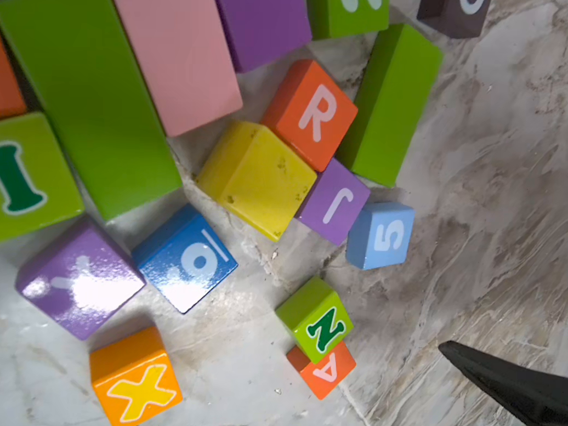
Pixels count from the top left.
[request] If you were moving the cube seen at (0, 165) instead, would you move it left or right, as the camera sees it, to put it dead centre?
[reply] Right.
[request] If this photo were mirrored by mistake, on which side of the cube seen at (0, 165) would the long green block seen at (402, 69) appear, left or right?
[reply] Left.
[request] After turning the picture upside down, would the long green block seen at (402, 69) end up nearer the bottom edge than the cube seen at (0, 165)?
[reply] Yes.
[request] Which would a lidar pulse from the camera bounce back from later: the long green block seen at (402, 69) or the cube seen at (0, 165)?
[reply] The long green block.
